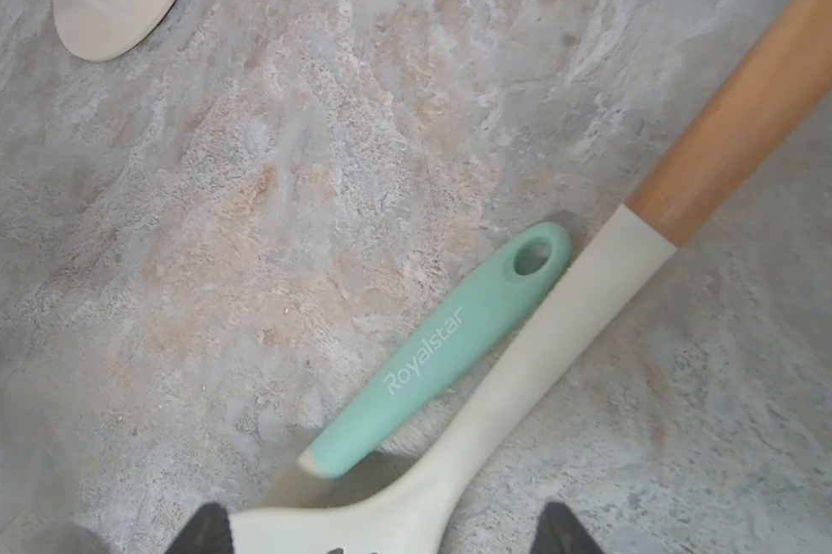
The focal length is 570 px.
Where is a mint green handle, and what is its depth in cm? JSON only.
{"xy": [497, 296], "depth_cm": 18.5}
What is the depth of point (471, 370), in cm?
19.2
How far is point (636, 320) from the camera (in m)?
0.169
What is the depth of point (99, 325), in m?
0.298
